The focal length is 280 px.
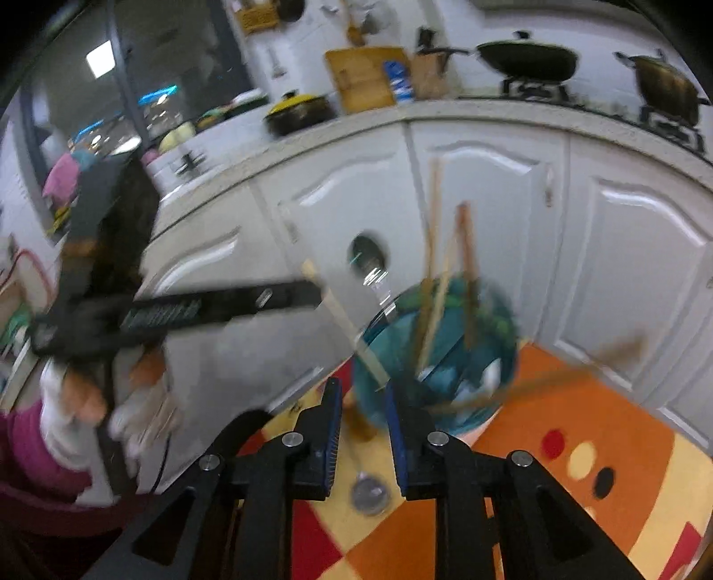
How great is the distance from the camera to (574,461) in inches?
7.20

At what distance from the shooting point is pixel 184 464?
2.142ft

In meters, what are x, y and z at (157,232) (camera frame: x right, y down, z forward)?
(-0.378, -0.158, 0.396)

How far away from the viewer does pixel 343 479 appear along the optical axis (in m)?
0.248

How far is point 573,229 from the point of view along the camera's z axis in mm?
456

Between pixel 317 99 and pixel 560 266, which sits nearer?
pixel 560 266

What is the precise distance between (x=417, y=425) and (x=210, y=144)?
1130 millimetres

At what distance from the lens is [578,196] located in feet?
1.307

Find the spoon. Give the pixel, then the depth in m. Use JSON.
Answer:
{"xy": [369, 490], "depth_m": 0.233}

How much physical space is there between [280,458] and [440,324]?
18.1 cm

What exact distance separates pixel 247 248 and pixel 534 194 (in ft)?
2.181

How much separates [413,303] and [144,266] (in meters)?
0.511

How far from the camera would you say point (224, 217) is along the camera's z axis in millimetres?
488

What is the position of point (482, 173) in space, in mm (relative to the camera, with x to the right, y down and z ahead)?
(309, -359, 571)

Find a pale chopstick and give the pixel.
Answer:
(343, 321)

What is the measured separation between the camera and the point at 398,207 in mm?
772

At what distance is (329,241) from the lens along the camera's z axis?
0.680 m

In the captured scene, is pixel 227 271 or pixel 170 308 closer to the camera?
pixel 170 308

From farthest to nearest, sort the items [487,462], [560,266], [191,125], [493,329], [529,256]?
[191,125], [529,256], [560,266], [493,329], [487,462]
